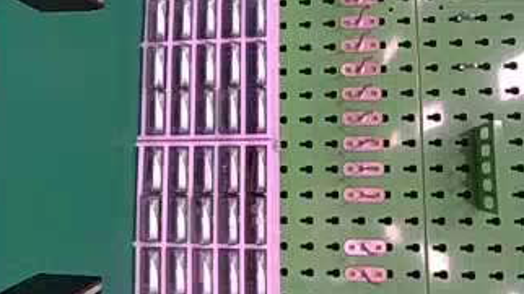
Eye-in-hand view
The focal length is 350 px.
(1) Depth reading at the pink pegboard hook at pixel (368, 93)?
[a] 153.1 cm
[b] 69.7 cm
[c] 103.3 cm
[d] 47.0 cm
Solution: [b]
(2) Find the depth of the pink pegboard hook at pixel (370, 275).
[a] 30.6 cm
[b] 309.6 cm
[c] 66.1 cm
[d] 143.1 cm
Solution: [c]
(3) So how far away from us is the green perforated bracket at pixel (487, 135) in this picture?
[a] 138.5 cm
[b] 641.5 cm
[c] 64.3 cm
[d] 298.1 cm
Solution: [c]
